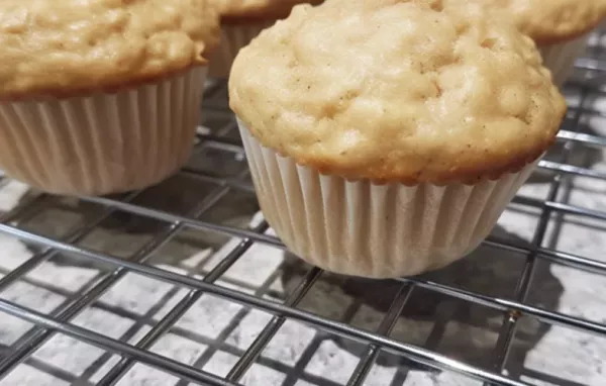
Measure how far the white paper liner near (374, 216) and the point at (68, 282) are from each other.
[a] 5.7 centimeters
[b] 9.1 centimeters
b
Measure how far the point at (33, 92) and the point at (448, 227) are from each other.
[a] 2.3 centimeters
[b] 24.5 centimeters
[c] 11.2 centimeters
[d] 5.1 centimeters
c
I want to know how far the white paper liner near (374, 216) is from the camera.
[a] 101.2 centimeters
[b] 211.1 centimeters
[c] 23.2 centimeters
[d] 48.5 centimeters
c
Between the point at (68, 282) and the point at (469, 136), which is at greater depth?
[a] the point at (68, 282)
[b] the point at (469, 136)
a
